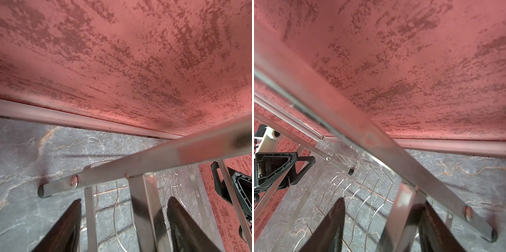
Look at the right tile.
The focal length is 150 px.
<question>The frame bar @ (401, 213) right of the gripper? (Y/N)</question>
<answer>Y.</answer>
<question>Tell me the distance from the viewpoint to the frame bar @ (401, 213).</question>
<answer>8.1 cm.</answer>
